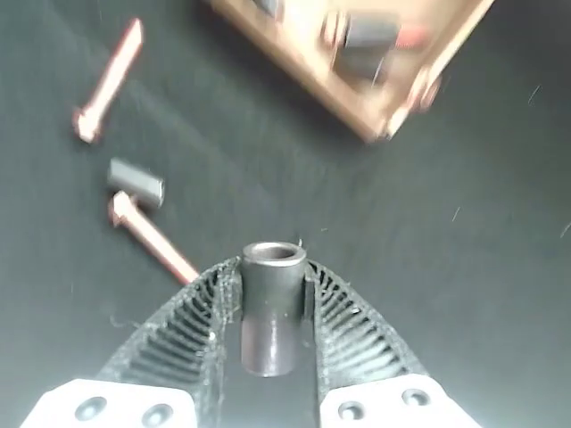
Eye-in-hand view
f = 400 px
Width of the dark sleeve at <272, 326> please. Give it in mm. About 18 millimetres, judging by the image.
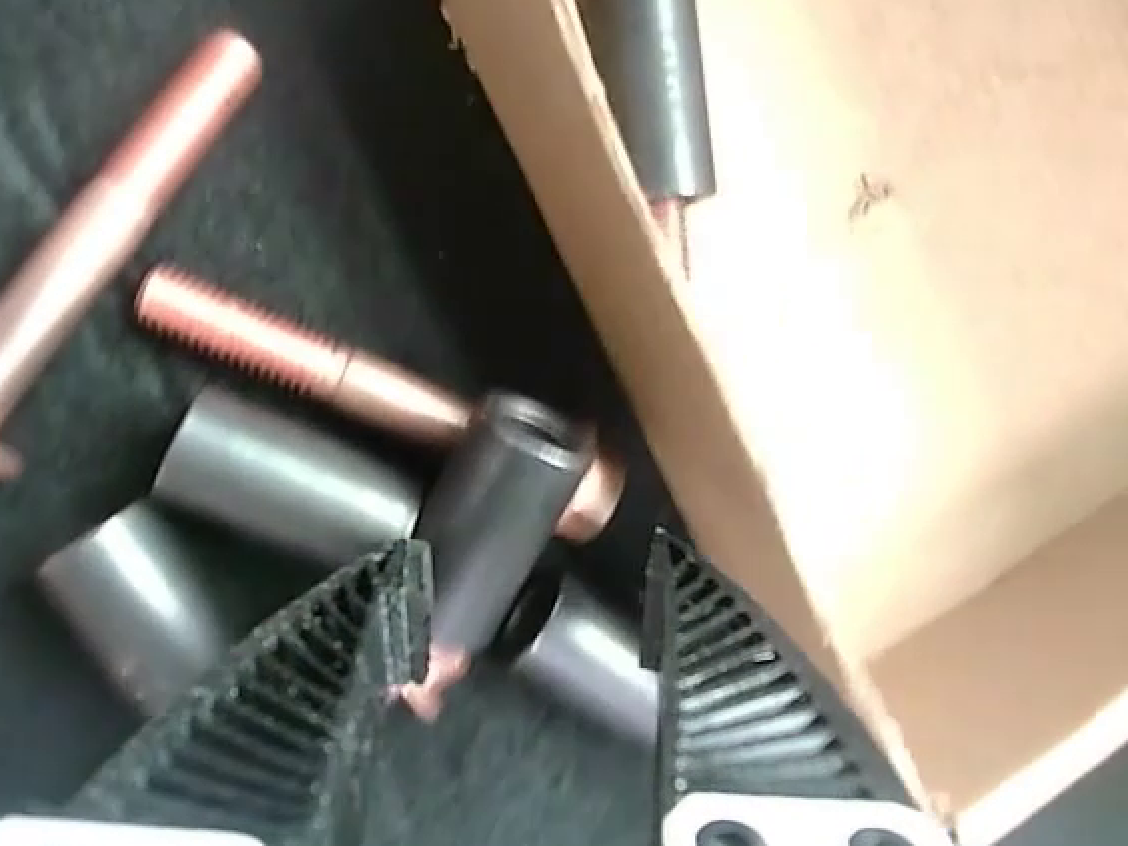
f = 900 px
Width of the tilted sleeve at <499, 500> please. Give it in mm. About 17 millimetres, judging by the image.
